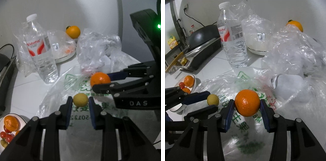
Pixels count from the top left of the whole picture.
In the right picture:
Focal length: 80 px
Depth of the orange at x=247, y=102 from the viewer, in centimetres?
10.3 cm

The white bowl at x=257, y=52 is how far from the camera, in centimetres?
27.0 cm

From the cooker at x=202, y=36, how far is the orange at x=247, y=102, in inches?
18.5 in

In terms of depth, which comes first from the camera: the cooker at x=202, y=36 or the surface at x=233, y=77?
the surface at x=233, y=77

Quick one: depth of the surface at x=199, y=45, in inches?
14.1 in

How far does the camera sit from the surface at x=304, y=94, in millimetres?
105 mm

